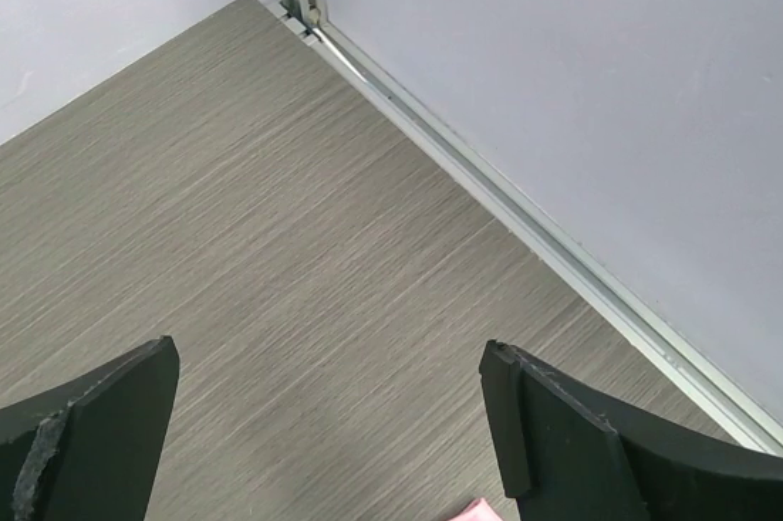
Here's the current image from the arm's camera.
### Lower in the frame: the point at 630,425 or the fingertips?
The point at 630,425

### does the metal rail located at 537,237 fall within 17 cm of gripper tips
No

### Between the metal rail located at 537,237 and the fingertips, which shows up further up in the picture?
The metal rail located at 537,237

